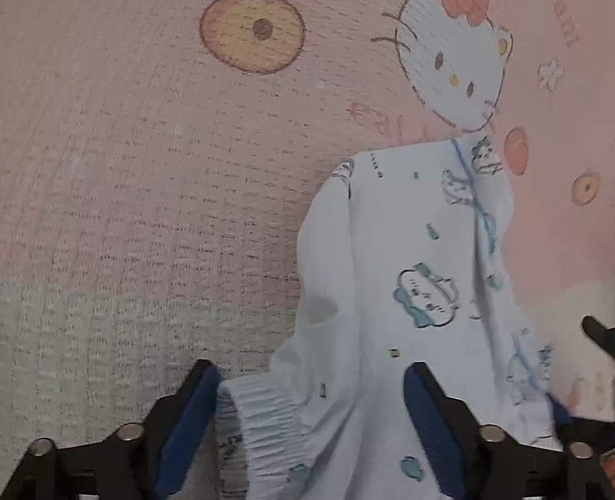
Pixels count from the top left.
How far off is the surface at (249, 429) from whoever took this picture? Estimated at 98 mm.
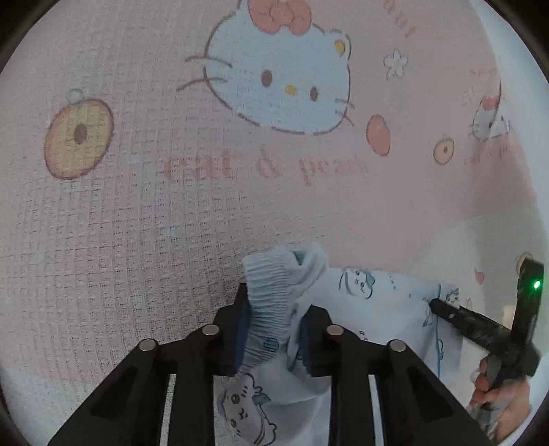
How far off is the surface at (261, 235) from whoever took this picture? Estimated at 132 mm.
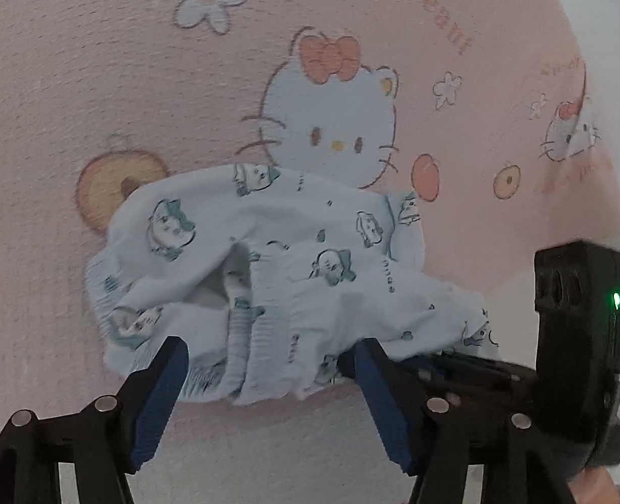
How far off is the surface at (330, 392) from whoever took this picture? Estimated at 200 mm.
